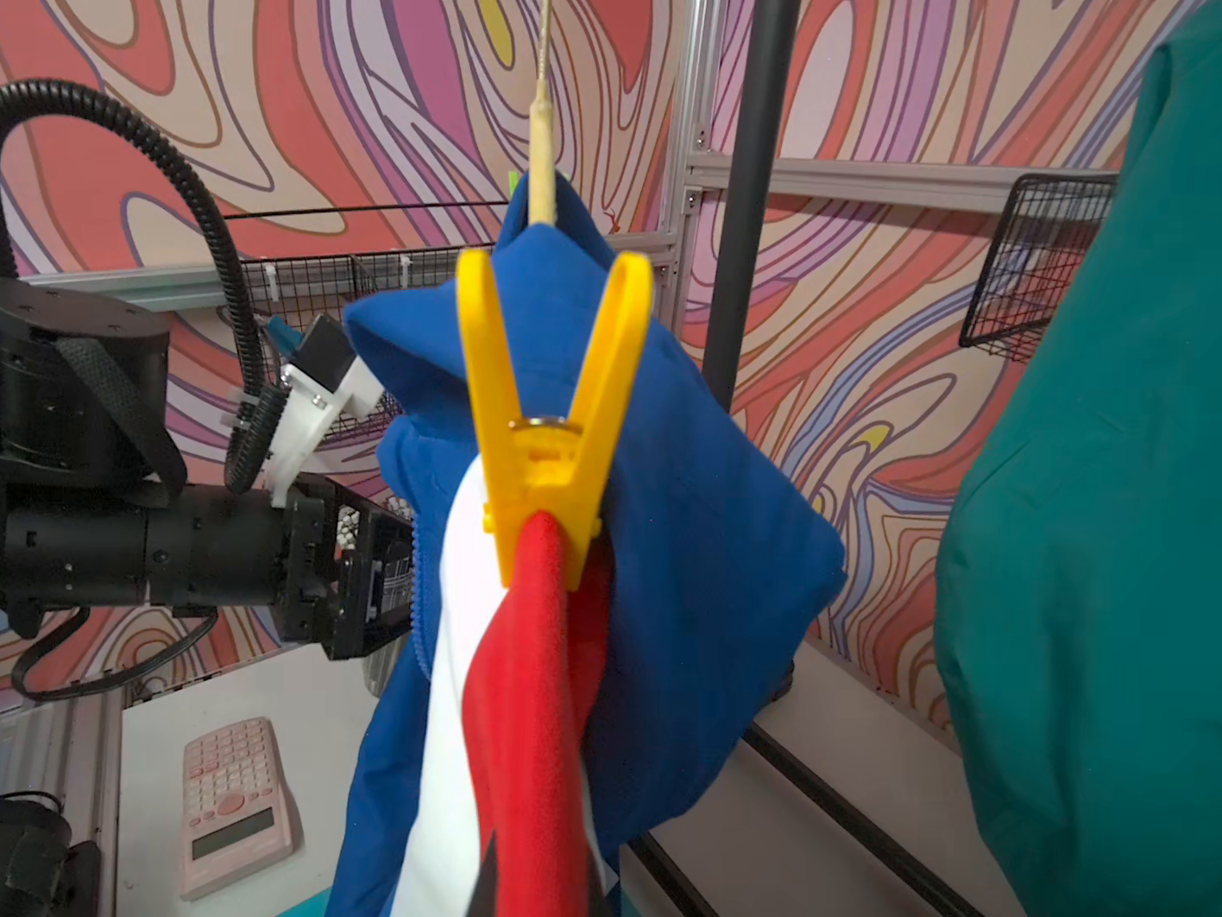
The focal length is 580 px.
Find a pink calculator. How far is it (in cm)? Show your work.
Pixel: (235, 825)
Edges: (184, 815), (287, 797)
Span in pixels = √((287 − 184)² + (815 − 797)²) = 105 px
Physical span ≈ 8.5 cm
Depth = focal length × physical span / span in pixels = 580 × 8.5 / 105 = 47.0 cm
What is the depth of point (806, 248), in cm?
62.9
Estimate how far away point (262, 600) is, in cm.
29.0
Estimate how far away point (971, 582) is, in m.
0.29
